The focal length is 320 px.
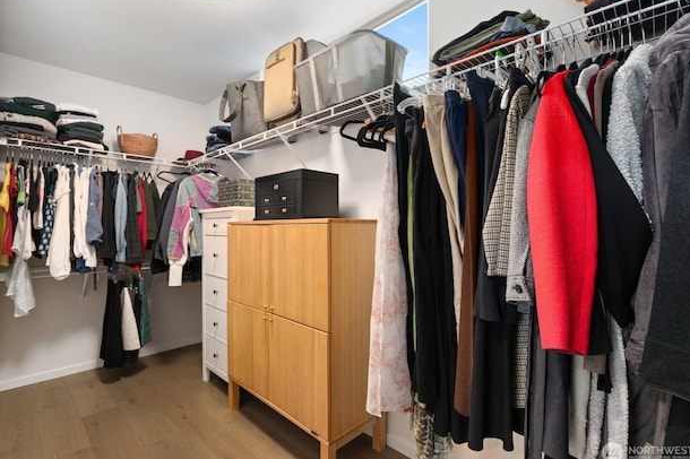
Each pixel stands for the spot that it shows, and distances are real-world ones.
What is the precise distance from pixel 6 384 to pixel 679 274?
384 centimetres

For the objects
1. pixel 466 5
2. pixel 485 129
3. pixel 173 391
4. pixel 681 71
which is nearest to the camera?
pixel 681 71

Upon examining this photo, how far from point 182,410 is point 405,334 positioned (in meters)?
1.90

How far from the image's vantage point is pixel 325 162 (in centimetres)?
227

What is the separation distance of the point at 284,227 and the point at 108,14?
5.98ft

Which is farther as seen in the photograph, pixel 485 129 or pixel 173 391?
pixel 173 391

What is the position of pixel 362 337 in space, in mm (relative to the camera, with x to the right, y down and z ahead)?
(93, 570, 1698)

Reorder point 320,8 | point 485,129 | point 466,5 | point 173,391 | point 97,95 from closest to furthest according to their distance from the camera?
point 485,129, point 466,5, point 320,8, point 173,391, point 97,95

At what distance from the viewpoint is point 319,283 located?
5.19 ft

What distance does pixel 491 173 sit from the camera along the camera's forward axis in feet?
2.77

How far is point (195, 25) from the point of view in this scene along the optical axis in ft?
7.12

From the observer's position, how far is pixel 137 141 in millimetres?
2836

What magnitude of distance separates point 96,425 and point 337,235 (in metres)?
1.97

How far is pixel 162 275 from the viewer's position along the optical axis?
3249 millimetres

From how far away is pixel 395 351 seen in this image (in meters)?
1.07

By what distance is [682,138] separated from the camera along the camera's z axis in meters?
0.54

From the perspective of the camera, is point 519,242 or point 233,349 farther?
point 233,349

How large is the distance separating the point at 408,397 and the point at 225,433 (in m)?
1.41

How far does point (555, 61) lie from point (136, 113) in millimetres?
3422

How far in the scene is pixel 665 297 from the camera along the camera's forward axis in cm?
52

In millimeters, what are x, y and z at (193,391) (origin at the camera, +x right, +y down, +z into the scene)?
(-1141, 1225, 2427)

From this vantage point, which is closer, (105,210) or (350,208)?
(350,208)

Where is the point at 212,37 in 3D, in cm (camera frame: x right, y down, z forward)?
(-96, -139, 231)
